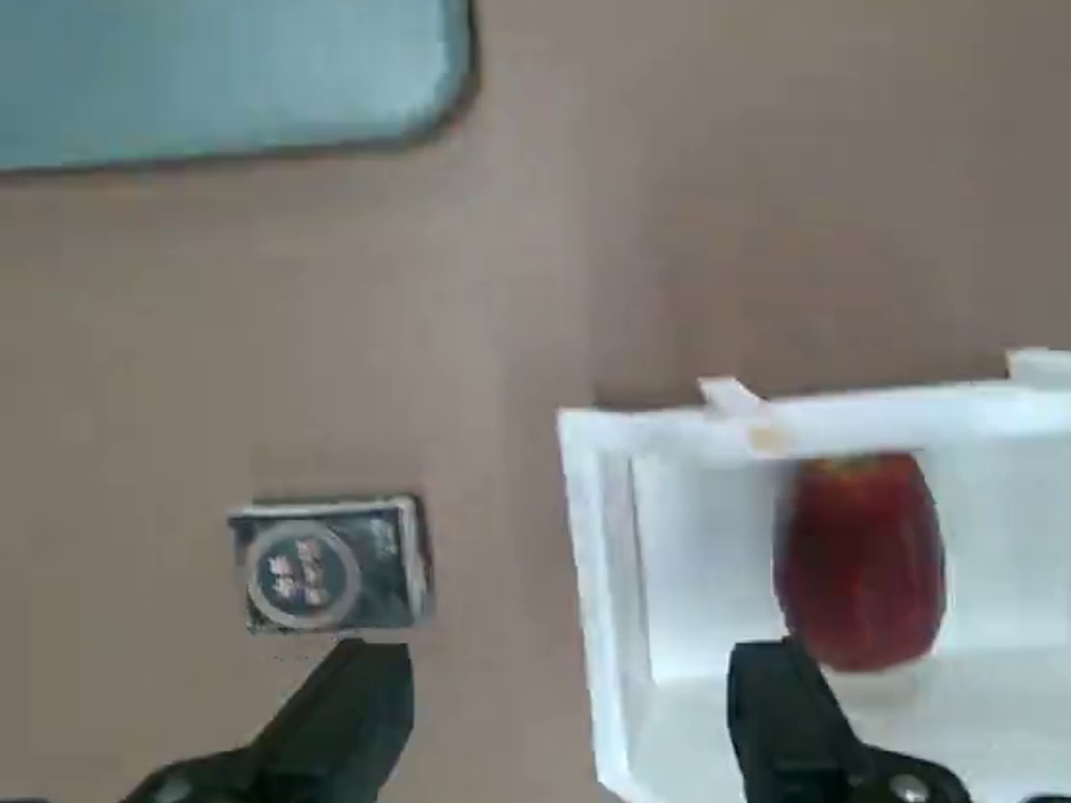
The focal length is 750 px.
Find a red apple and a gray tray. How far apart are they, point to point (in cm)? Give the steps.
Red apple: pixel (858, 557), depth: about 26.6 cm
Gray tray: pixel (139, 54), depth: about 30.1 cm
Gap across the image: about 34.4 cm
Depth gap = 30.1 - 26.6 = 3.5 cm
Total distance = sqrt(gap across the image^2 + depth gap^2) = sqrt(34.4^2 + 3.5^2) = 34.6 cm
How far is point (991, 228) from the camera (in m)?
0.312
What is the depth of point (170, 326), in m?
0.320
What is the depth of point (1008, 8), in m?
0.298
